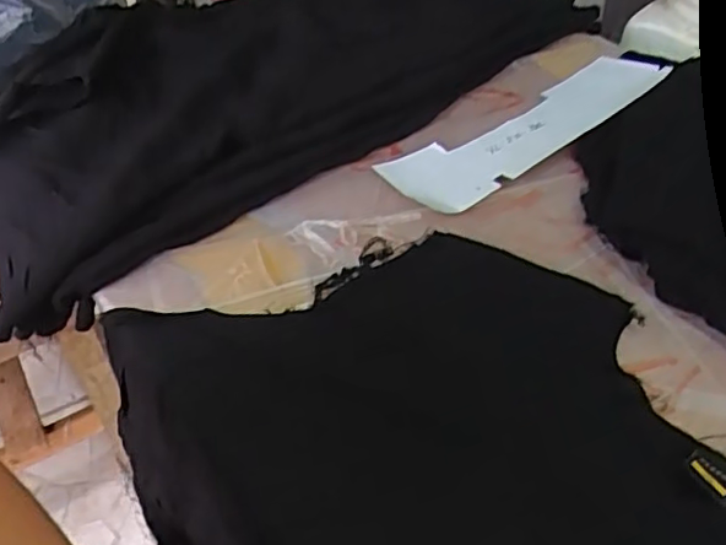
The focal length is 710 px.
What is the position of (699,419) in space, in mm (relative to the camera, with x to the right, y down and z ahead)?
(177, 77, 374)

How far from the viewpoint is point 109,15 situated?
25.59 inches

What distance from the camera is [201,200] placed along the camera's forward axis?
48.3cm

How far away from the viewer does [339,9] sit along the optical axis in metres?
0.681

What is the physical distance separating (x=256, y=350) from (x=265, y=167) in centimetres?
15.9

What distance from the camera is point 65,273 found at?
1.476 feet

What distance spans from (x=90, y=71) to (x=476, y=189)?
316 mm

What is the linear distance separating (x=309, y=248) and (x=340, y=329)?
0.070 meters

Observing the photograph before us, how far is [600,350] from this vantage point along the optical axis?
1.305ft

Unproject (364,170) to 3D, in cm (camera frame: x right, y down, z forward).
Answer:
(0.1, -7.7, 53.7)

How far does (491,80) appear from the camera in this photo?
605mm

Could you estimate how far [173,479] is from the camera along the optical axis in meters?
0.480

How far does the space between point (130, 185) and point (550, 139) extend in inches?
11.90

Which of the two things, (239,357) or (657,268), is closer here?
(239,357)

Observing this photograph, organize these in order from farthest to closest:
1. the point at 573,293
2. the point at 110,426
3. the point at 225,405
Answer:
the point at 110,426
the point at 573,293
the point at 225,405

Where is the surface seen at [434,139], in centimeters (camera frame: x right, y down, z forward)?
(5.6, -10.4, 55.7)

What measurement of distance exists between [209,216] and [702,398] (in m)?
0.321

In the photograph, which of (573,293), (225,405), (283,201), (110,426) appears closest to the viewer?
(225,405)

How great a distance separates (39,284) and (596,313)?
342 mm

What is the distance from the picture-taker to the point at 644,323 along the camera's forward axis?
41.6 cm

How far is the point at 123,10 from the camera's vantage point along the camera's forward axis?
2.155 ft

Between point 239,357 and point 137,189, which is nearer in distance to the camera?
point 239,357

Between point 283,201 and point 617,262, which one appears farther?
point 283,201
